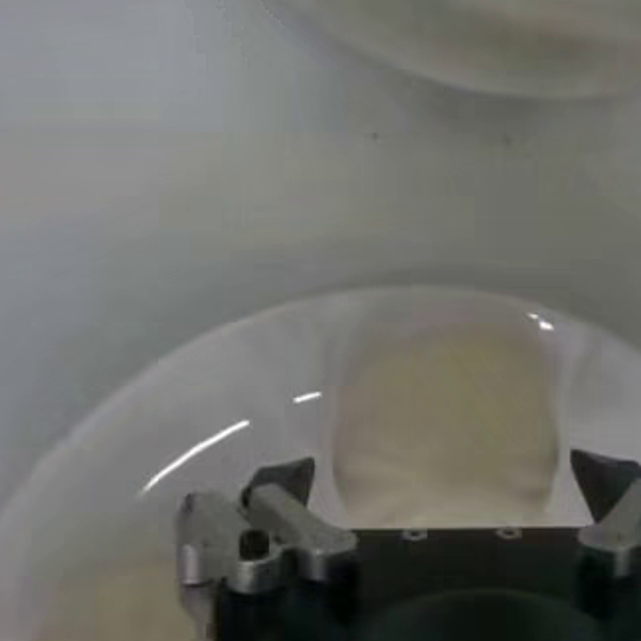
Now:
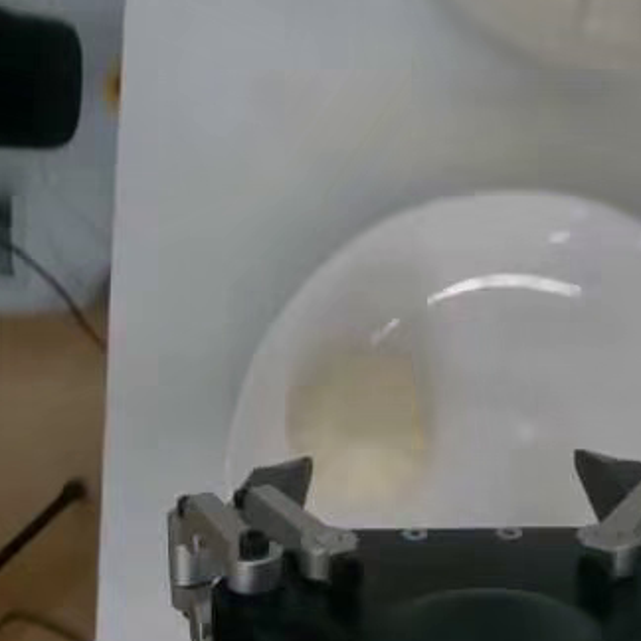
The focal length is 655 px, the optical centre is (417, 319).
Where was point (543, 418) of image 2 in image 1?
hidden
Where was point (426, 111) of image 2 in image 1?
[252, 165]
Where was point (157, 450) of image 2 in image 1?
out of view
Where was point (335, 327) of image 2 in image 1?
[104, 523]
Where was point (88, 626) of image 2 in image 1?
out of view
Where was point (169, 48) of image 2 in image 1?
out of view
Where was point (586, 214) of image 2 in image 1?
[500, 316]
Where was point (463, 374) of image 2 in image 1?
hidden
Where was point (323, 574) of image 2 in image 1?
on the gripper
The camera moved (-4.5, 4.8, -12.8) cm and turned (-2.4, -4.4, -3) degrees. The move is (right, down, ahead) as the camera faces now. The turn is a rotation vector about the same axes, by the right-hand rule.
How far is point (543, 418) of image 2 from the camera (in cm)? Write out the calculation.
Same point in image 1: hidden, so can't triangulate
Depth ≈ 36.9 cm
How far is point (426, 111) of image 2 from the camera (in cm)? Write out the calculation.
Same point in image 1: (252, 165)
Lens distortion: small
With the camera's turn undone = (252, 165) rotated by (2.4, 4.4, 3) degrees = (312, 131)
Shift in x = 312 - 426 = -114 px
Pixels from centre = 312 - 417 = -105 px
Depth = (focal length · move right - pixels from centre · move ahead) / shift = (655 · (-4.5) - (-105) · (-12.8)) / (-114) = (-2947.5 - 1344) / (-114) = -4291.5 / (-114) = 37.6 cm
